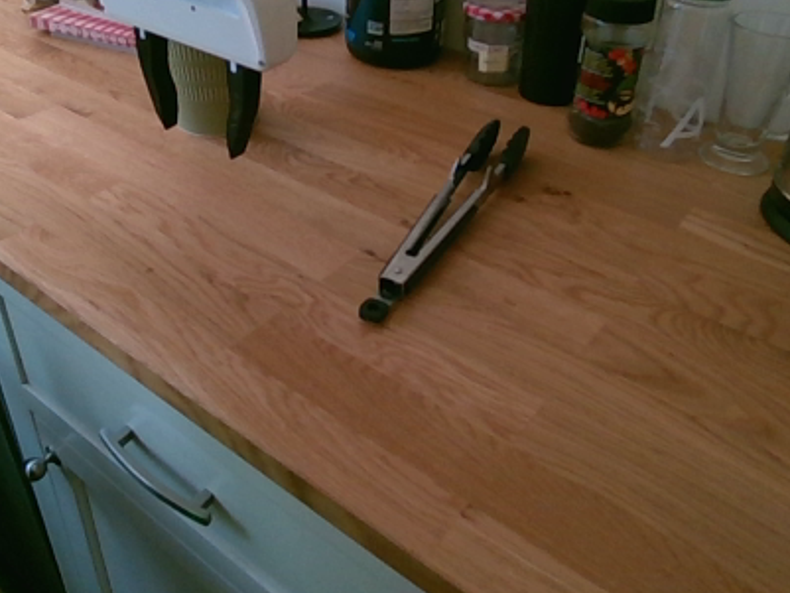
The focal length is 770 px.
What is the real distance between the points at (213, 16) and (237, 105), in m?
0.076
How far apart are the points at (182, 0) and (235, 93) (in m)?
0.084
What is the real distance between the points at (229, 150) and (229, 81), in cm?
6.7
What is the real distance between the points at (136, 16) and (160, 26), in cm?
2.9
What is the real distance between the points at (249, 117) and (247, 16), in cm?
10.8
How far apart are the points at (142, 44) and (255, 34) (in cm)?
15.2
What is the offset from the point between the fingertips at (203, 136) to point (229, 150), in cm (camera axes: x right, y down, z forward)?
2.8, 1.4, -3.2
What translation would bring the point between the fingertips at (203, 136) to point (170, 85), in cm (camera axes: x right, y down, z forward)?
-3.1, -4.7, 0.1
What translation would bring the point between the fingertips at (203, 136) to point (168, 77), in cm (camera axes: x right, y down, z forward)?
-3.1, -5.3, -0.4
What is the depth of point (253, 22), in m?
0.568
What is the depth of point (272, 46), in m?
0.578
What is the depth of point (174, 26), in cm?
63.1
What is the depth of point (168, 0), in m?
0.622
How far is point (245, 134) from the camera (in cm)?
66.7
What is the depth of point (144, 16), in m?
0.649
